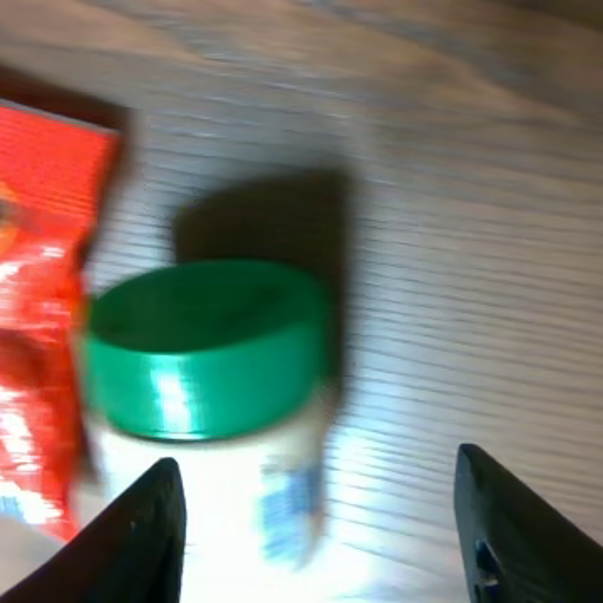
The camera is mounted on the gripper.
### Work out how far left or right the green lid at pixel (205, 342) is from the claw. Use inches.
Left by 0.9 in.

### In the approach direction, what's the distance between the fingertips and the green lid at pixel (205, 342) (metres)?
About 0.040 m.

